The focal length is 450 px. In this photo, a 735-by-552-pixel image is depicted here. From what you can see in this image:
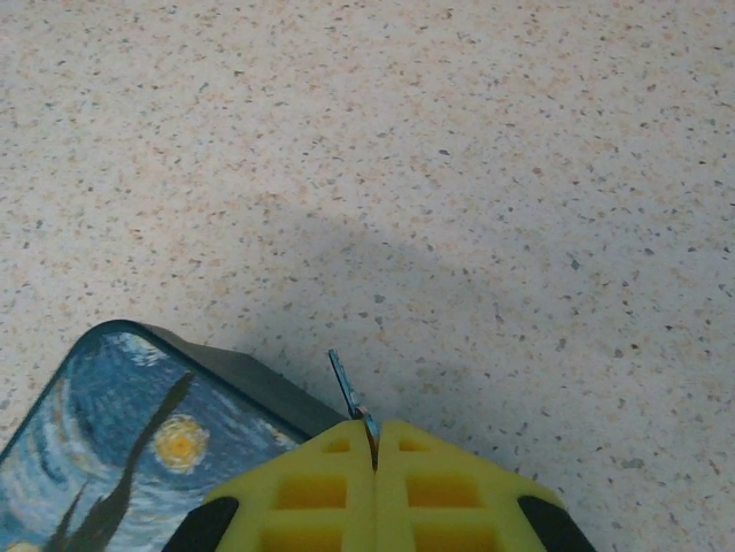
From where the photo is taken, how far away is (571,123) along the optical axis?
0.624 ft

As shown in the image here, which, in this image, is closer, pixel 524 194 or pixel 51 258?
pixel 524 194

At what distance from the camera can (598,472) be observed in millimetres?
158

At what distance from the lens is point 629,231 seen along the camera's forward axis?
0.176 metres

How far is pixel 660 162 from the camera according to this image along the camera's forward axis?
181 mm

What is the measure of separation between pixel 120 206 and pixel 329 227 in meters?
0.103

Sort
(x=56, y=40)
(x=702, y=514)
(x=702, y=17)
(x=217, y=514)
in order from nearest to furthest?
(x=217, y=514), (x=702, y=514), (x=702, y=17), (x=56, y=40)

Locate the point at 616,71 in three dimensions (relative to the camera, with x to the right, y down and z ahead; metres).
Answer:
(0.107, -0.091, 0.193)

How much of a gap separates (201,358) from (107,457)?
0.031 m

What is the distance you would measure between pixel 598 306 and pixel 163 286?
0.181m

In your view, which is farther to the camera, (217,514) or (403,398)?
(403,398)

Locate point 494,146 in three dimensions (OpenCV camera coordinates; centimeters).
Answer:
(5.4, -5.7, 19.2)

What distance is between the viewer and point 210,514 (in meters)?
0.060

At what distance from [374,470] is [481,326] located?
114 millimetres

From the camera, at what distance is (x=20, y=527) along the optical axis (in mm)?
107

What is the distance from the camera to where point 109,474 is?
106mm

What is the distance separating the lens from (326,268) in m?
0.190
